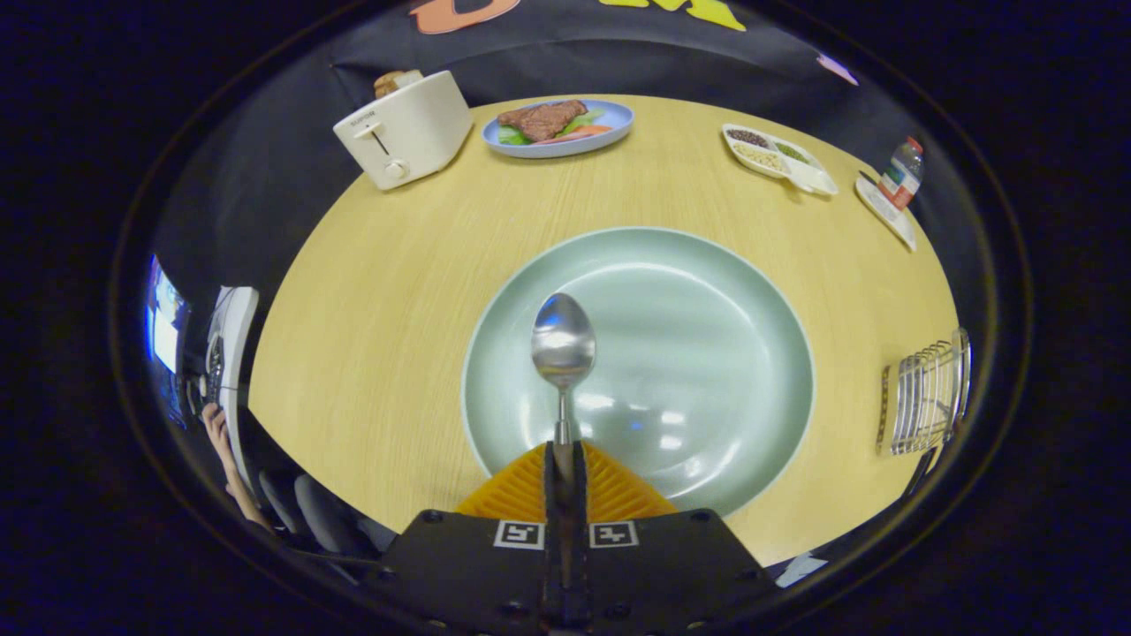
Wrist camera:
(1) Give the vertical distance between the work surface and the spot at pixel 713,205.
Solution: Approximately 0.0 inches.
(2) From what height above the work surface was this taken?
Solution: Approximately 6.6 inches.
